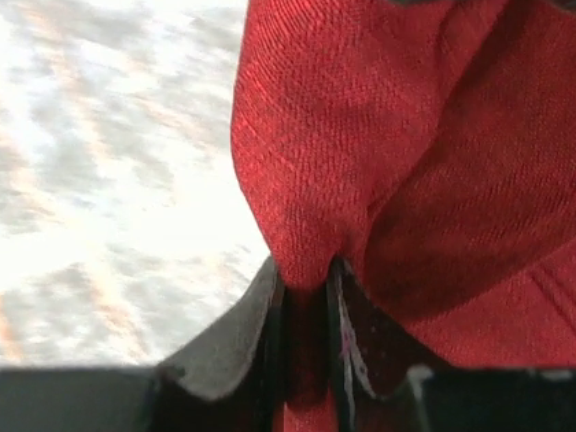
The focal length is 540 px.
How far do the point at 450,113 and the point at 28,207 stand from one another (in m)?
0.131

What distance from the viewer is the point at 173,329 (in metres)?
0.176

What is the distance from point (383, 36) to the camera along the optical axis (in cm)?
10.7

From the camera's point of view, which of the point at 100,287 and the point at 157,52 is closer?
the point at 157,52

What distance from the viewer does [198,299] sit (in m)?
0.171

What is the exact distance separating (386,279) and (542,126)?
0.056 metres

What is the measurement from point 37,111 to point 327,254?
3.89 inches

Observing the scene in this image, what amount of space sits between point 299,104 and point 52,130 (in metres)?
0.089

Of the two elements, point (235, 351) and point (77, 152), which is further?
point (77, 152)

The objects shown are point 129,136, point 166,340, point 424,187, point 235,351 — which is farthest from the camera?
point 166,340

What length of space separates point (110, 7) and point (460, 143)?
10.1 centimetres

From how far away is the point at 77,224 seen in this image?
170mm

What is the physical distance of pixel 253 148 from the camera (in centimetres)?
11.8

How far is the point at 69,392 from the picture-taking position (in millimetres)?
34

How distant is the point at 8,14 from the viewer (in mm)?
152

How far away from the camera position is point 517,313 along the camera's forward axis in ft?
0.459

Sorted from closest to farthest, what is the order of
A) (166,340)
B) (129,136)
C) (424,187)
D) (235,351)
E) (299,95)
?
1. (235,351)
2. (299,95)
3. (424,187)
4. (129,136)
5. (166,340)

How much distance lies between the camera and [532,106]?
0.403ft

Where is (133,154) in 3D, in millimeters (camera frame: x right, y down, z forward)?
(-45, -18, 159)

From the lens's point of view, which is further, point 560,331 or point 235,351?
point 560,331

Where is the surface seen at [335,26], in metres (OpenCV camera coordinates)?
(0.009, -0.037, 0.103)

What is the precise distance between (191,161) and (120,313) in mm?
59

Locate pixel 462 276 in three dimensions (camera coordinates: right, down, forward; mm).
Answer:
(46, 16, 141)
